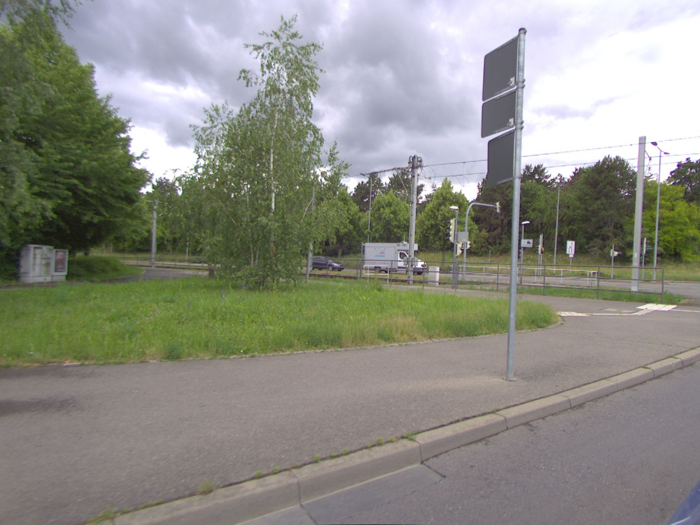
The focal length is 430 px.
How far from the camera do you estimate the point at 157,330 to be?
690 cm

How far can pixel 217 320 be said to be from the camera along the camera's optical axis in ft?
25.3

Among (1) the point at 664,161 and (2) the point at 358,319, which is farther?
(1) the point at 664,161

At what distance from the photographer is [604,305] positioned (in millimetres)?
14110

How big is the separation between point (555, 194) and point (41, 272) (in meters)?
63.9

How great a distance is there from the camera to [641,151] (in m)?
19.8

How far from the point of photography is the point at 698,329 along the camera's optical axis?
8408mm

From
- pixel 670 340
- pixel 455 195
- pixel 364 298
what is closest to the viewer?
pixel 670 340

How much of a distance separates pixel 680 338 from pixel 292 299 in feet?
25.2

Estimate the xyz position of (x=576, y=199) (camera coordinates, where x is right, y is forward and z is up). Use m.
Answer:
(33.52, 62.46, 8.92)

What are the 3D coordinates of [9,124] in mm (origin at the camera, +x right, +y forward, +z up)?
(-5920, 7867, 2326)

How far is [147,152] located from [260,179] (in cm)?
1041

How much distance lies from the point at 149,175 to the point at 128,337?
2140 cm

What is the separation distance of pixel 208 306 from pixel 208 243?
13.7ft

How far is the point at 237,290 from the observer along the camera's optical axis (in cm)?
1198

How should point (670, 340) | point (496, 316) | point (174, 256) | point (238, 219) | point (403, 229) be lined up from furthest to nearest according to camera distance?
point (403, 229) > point (174, 256) > point (238, 219) > point (496, 316) > point (670, 340)

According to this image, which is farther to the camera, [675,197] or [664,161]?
[675,197]

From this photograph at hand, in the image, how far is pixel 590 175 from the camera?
61894mm

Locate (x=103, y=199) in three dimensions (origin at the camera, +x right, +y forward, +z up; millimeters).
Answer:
(-11343, 20658, 2824)

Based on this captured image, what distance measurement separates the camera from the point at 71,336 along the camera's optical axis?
6.11 m

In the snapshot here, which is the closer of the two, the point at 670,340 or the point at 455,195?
the point at 670,340

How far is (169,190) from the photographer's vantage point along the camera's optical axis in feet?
61.7

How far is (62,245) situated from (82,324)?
58.6ft
